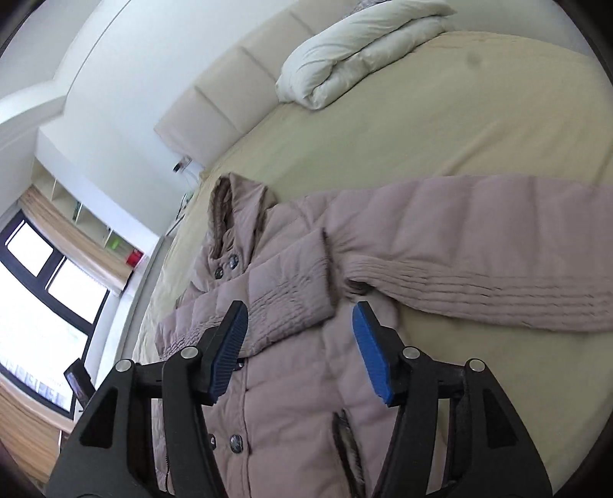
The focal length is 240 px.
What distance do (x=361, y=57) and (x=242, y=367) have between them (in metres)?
1.102

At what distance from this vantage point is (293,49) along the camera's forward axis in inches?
48.75

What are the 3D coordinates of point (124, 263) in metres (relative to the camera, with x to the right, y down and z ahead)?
(-1.862, 0.155, 2.011)

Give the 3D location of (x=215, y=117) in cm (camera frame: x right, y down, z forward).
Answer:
(-65.4, -102.2, 154.3)

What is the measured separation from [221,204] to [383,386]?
0.569 meters

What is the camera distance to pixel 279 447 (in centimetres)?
15.7

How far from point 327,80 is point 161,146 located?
1.694 metres

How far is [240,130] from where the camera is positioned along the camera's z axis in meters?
1.628

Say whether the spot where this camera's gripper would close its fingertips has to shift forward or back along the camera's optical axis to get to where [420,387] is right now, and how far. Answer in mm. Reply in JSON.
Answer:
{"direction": "back", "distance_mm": 70}

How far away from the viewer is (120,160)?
65.81 inches

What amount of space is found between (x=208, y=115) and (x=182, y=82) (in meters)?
0.433

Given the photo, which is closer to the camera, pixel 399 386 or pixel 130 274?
pixel 399 386

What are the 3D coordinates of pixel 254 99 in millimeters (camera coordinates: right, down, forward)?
(-336, -1112, 1473)

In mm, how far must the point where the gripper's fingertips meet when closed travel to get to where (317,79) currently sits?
991

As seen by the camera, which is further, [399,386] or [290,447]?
[290,447]

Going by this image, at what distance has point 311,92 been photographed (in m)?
0.834

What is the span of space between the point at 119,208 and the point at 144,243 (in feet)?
1.485

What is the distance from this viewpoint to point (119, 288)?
1.963 m

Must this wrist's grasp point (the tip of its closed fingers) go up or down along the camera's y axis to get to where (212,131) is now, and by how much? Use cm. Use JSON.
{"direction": "up", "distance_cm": 97.0}

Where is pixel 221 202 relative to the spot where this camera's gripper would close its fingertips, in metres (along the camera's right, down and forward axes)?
(-0.199, -0.154, 0.438)

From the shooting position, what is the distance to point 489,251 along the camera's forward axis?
0.135m

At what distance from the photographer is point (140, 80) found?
4.245 ft

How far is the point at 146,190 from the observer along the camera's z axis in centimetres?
188.5

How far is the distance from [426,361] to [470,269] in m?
0.110

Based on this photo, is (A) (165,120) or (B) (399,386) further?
(A) (165,120)

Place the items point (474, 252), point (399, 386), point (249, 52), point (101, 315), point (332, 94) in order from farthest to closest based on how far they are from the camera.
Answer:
1. point (101, 315)
2. point (249, 52)
3. point (332, 94)
4. point (474, 252)
5. point (399, 386)

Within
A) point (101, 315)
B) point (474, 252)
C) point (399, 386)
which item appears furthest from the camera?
point (101, 315)
